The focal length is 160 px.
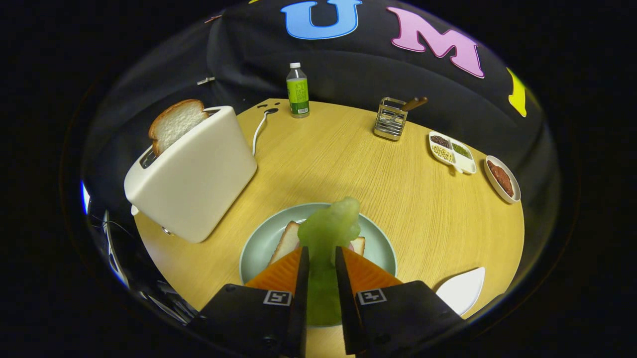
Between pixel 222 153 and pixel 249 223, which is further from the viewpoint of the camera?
pixel 249 223

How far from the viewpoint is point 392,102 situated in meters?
0.382

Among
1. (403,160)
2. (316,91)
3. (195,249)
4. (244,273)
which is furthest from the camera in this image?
(316,91)

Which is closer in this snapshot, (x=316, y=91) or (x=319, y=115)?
(x=319, y=115)

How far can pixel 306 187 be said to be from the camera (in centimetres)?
28.9

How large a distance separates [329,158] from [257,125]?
310mm

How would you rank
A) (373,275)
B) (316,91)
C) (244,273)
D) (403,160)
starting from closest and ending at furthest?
(373,275) < (244,273) < (403,160) < (316,91)

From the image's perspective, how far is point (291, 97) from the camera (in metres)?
0.418

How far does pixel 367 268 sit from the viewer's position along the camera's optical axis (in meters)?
0.101

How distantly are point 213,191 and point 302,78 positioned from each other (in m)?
0.414

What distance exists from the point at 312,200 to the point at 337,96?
52.9cm

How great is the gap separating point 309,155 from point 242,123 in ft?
1.136

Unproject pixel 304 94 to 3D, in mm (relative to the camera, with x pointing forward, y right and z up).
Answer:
(417, -55, 315)

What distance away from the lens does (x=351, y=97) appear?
542 mm

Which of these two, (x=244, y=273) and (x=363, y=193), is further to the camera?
(x=363, y=193)

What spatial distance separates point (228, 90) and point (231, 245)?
910mm

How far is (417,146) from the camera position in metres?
0.385

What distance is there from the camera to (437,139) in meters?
0.383

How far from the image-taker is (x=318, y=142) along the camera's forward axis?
1.282 feet

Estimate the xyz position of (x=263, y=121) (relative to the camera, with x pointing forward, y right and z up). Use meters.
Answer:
(0.440, -0.184, 0.227)

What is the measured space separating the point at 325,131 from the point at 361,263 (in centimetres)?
40.2

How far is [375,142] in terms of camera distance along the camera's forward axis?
392 millimetres

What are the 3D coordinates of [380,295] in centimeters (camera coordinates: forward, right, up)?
(6.1, 2.9, -6.4)
